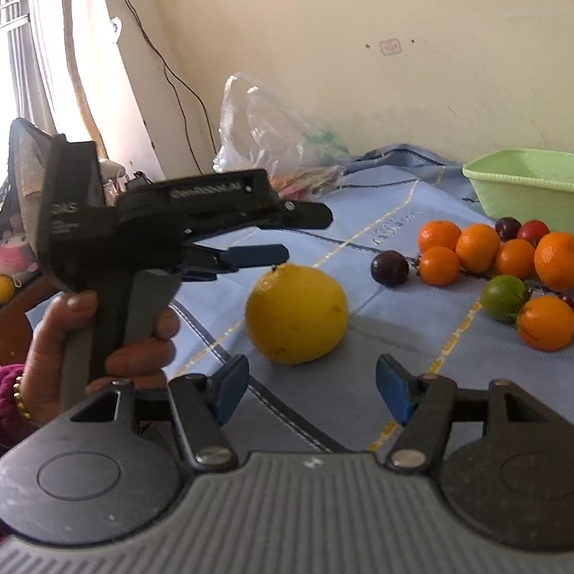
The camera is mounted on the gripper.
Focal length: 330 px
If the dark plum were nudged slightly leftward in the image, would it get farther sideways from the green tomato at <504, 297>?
Yes.
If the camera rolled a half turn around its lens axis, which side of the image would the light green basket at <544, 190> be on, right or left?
Left.
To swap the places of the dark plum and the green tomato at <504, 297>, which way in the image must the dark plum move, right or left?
Right.
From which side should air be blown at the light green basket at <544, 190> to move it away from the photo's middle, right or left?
Left.
